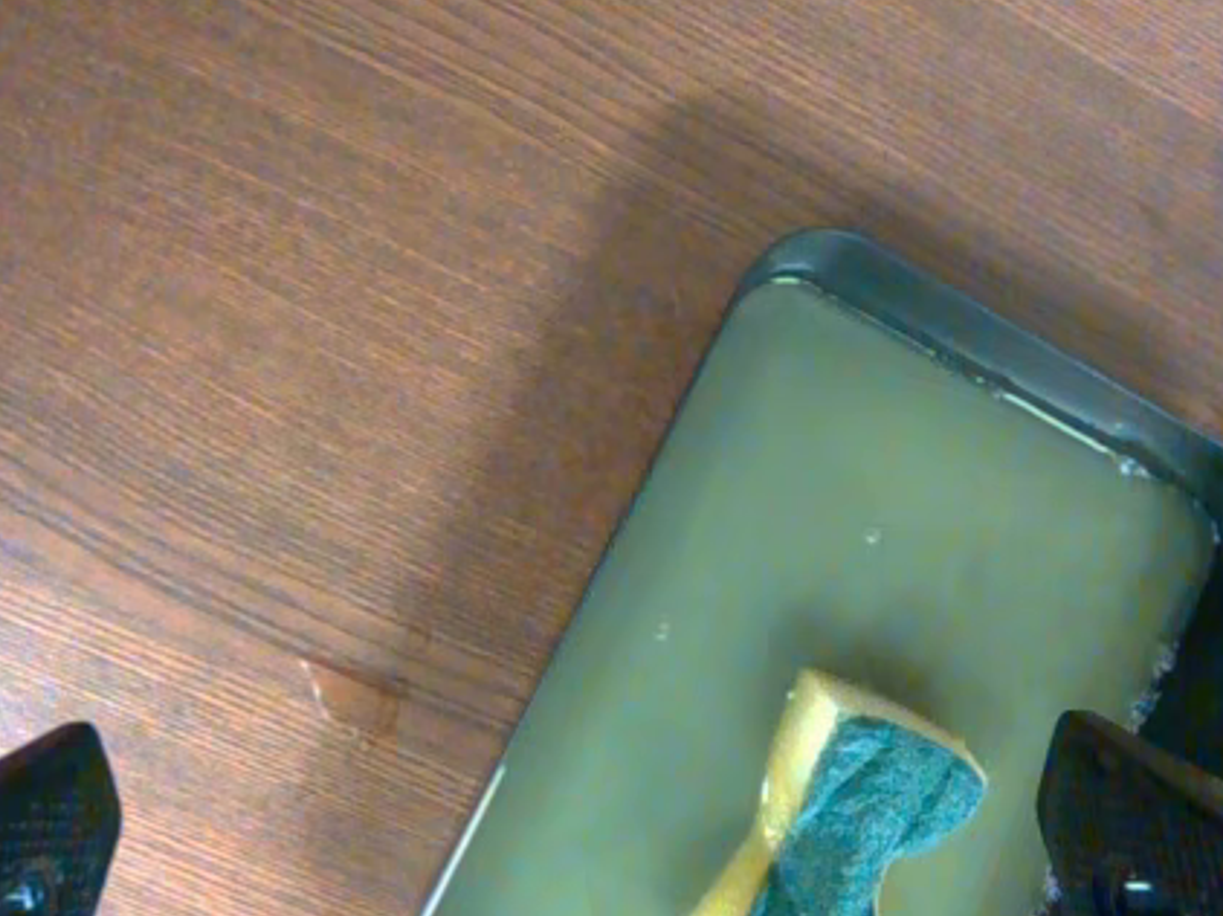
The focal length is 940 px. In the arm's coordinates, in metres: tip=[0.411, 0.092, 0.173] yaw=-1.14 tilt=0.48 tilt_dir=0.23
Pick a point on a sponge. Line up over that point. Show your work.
Sponge: pixel (841, 830)
Spot straight below the gripper: (519, 560)
Offset right in the image ≈ 0.087 m
Offset up in the image ≈ -0.071 m
Image right, in the arm's axes = (cos(yaw), sin(yaw)) = (cos(-1.14), sin(-1.14)) = (0.418, -0.909)
Image up, in the arm's axes = (-sin(yaw), cos(yaw)) = (0.909, 0.418)
Move = offset right * image right + offset up * image up = 0.087 * (0.418, -0.909) + (-0.071) * (0.909, 0.418) = (-0.028, -0.109) m
Target = tip + move = (0.411, 0.092) + (-0.028, -0.109) = (0.383, -0.017) m
Length of the move = sqrt((-0.028)^2 + (-0.109)^2) = 0.113 m
Lined up already (within 0.02 m)? 0.113 >= 0.02, so no
